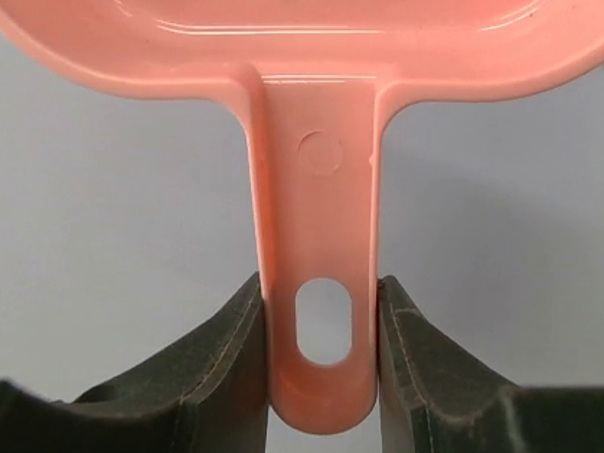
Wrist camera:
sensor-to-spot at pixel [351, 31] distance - 5.1 inches
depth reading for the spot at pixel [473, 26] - 4.9 inches
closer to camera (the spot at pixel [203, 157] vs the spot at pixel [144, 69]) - the spot at pixel [144, 69]
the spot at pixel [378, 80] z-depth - 4.3 inches
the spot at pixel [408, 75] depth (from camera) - 4.3 inches
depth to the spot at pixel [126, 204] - 11.1 inches
